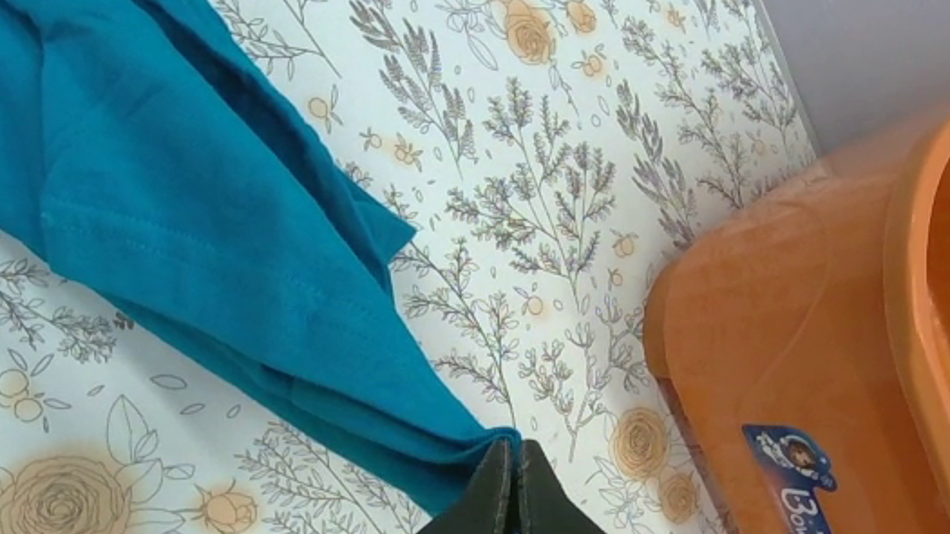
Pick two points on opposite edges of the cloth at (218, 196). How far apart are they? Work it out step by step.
True size: about 8.7 cm
Opposite edges: (138, 320), (282, 98)
Size in the image = sqrt((282 - 138)^2 + (320 - 98)^2) = 265 px
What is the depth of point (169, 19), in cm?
23.2
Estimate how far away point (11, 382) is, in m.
0.24
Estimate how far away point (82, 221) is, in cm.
20.4
